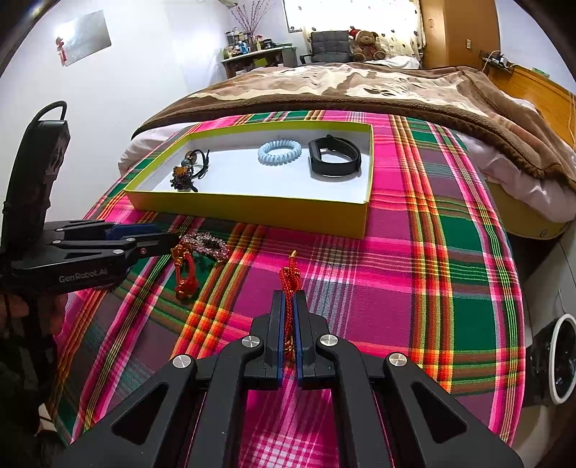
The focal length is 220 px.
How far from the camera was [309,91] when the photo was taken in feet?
2.141

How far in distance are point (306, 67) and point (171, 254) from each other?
1.691 meters

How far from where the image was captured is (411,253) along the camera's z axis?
0.138 meters

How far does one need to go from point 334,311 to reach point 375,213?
8.9cm

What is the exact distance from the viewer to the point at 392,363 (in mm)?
61

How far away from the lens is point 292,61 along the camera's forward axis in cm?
179.8

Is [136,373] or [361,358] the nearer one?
[361,358]

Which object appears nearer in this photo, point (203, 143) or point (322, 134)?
point (322, 134)

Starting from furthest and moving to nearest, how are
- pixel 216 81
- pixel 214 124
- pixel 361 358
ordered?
pixel 216 81 → pixel 214 124 → pixel 361 358

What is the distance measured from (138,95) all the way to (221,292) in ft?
5.884

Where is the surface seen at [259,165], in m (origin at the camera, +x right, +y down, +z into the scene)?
(-0.031, -0.087, 0.241)

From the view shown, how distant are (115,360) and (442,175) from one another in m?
0.349

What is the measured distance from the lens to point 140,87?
1.072 meters

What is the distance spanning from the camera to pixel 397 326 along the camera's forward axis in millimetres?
111

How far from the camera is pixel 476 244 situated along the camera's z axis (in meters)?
0.129

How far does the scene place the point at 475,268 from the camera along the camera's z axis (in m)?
0.118

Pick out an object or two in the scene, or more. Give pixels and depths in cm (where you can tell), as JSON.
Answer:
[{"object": "red knotted cord", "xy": [289, 279]}, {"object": "yellow-green tray", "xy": [251, 211], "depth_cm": 16.8}]

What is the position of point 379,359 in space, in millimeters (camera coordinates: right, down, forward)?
(34, 43, 68)
